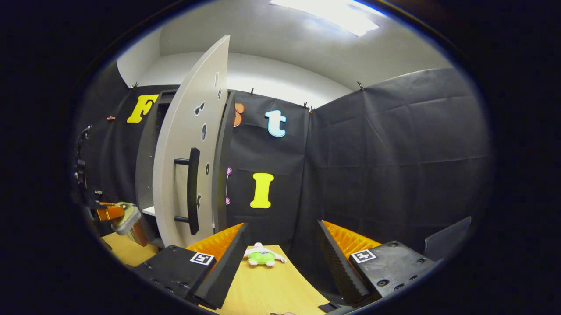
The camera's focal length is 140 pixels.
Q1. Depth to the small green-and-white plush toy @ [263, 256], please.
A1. 19.8 inches

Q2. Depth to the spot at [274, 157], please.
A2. 41.4 inches

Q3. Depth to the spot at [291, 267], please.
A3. 20.0 inches

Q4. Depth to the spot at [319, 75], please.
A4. 71.7 inches

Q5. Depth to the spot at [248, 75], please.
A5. 53.1 inches

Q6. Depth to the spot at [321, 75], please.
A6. 72.6 inches

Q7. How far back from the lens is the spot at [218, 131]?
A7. 18.4 inches

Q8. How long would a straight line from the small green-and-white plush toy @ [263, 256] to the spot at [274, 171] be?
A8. 26.5 inches

